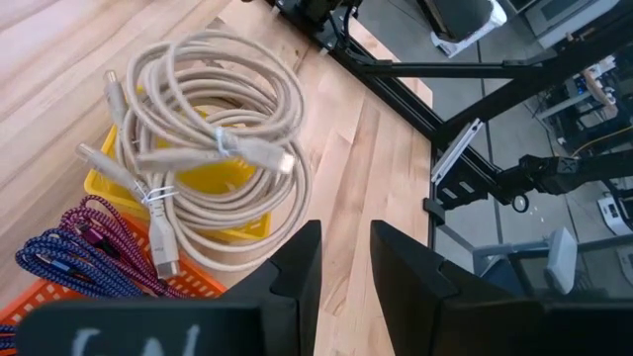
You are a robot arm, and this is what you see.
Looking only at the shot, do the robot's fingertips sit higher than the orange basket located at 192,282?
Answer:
Yes.
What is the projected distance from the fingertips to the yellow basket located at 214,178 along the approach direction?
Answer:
Roughly 23.7 cm.
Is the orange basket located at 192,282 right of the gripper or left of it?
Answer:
Left.
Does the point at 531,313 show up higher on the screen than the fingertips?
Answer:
No.
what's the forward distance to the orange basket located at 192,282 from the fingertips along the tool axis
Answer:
Roughly 11.9 cm.
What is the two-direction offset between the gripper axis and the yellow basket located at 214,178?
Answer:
12.7 cm left and 6.2 cm down.
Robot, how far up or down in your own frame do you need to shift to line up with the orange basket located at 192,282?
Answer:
11.0 cm down.
